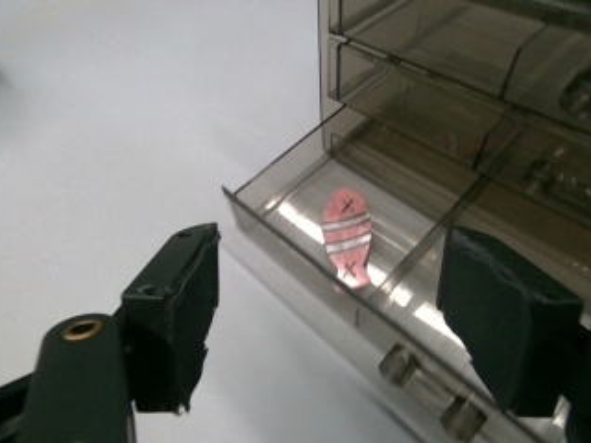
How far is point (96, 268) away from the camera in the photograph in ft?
0.639

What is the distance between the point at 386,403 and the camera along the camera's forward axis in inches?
5.82

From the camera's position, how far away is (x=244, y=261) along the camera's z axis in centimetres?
19.0

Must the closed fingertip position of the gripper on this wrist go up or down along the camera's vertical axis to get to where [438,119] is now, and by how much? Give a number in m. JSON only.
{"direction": "up", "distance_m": 0.047}

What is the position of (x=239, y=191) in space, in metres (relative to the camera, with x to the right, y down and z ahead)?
(-0.025, -0.014, 0.178)

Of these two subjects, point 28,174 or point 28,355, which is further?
point 28,174

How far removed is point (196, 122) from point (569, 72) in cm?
20.0

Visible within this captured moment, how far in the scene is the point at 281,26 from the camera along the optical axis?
31.6 cm

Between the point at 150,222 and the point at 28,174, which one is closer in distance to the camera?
the point at 150,222

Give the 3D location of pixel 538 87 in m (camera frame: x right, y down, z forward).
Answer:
(0.076, -0.042, 0.126)

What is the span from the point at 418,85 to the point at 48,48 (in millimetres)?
325

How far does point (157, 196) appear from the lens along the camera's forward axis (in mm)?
220

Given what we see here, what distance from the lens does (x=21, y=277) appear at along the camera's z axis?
0.196 meters

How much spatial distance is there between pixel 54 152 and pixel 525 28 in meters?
0.258

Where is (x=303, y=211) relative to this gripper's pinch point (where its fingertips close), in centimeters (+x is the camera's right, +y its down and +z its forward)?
(-0.3, -1.2, 9.1)

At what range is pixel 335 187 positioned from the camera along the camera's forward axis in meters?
0.211

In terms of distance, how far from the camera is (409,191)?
0.206 m

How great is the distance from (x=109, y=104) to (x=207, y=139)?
0.289 feet

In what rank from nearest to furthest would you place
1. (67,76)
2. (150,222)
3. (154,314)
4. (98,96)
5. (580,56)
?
(154,314) → (580,56) → (150,222) → (98,96) → (67,76)

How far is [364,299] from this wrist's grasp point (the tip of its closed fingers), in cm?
3.8

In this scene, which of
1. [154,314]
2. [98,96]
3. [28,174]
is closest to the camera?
[154,314]

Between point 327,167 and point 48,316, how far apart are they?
15.5 centimetres

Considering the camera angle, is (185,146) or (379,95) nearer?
(379,95)

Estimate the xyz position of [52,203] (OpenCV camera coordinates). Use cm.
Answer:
(-13.7, -1.0, 22.4)

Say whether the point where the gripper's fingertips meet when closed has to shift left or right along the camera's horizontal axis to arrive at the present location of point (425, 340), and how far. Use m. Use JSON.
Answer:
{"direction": "right", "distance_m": 0.045}

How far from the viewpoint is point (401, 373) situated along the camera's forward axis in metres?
0.137

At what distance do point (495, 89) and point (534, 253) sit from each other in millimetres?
81
